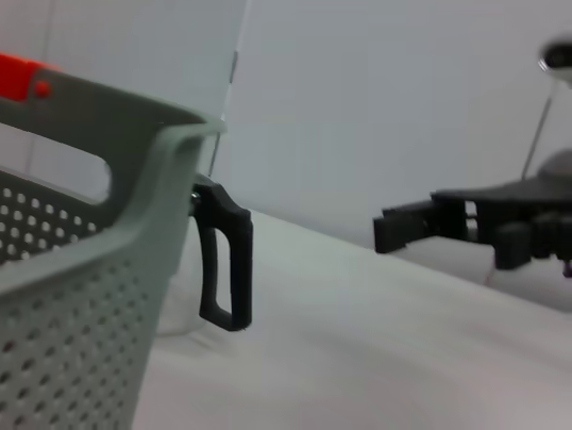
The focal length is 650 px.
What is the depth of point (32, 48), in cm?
53.8
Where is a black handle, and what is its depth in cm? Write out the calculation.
Pixel: (216, 212)
Edge pixels: (221, 185), (230, 330)
Size in the image = sqrt((230 - 221)^2 + (330 - 185)^2) = 145 px
True size ≈ 10.9 cm
Depth = focal length * true size / size in the image = 650 * 10.9 / 145 = 48.9 cm
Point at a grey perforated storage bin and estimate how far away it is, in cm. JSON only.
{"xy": [5, 342], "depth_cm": 19.0}
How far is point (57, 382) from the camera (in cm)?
22.5
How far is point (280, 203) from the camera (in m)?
0.89
